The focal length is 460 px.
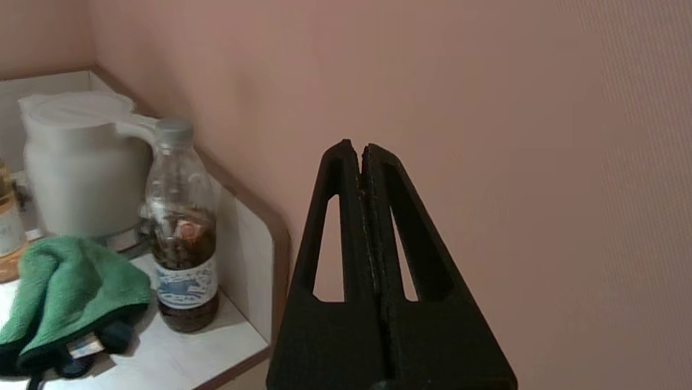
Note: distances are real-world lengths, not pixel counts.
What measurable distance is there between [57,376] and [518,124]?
464 millimetres

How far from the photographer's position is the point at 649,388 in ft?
0.80

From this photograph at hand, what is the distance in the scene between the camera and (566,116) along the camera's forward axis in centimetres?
22.7

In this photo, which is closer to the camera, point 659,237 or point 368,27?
point 659,237

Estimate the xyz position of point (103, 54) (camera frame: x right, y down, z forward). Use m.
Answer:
(-0.377, -0.218, 0.692)

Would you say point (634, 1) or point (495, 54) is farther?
point (495, 54)

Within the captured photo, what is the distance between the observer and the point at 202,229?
43.9cm

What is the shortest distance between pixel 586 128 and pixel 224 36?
1.057ft

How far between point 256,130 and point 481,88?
23.5cm

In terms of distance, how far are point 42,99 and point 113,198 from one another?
0.15 meters

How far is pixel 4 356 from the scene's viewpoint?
417 mm

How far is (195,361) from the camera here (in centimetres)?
47.2

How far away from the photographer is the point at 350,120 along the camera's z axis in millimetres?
335

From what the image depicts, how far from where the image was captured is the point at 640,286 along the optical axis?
0.23 m

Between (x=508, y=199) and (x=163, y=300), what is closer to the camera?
(x=508, y=199)

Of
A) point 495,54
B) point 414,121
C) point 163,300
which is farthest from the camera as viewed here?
point 163,300

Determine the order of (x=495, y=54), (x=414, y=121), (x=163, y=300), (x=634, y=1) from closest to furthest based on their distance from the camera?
(x=634, y=1) → (x=495, y=54) → (x=414, y=121) → (x=163, y=300)

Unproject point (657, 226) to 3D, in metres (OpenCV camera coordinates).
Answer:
(0.141, 0.014, 0.215)

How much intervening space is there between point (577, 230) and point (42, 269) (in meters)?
0.47

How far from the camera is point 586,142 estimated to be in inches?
8.84

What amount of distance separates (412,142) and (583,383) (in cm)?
17.1

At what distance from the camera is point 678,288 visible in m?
0.22

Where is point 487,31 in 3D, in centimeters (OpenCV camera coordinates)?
(7.3, -8.5, 24.0)
